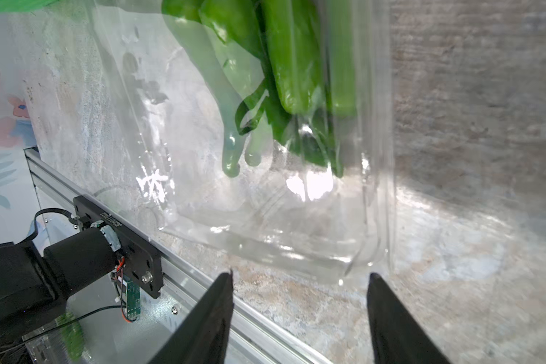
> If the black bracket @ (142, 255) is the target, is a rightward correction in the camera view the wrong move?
yes
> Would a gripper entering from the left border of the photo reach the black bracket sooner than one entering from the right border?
yes
